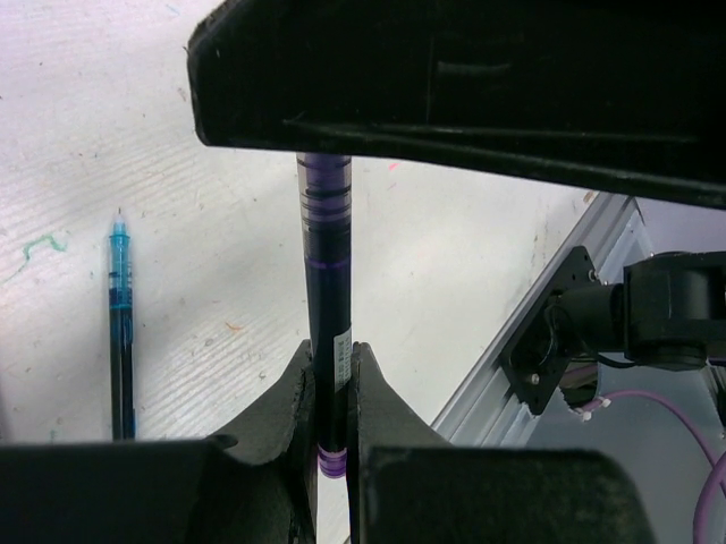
When you look at this photo, can you tell me which of the two, point <259, 312> or point <354, 365>, is positioned farther away from the camera that took it?
point <259, 312>

When you look at this photo, can you tell me which of the two, point <209, 506> or point <378, 328>, is positioned farther away from the camera that took it?
point <378, 328>

When you look at this photo, can you tell me which of the two, point <638, 373> or point <20, 156>, is positioned farther away from the camera that took it?
point <638, 373>

Along the viewing direction, how far away is point <151, 209>, in centimeters?
approx. 22.2 centimeters

Q: distance between point <638, 373> and point <20, 156>, in centimeters?
approx. 62.9 centimeters

Judging from the image, how far is point <259, 312> from point <151, 209>, in centimeters?
approx. 7.8 centimeters

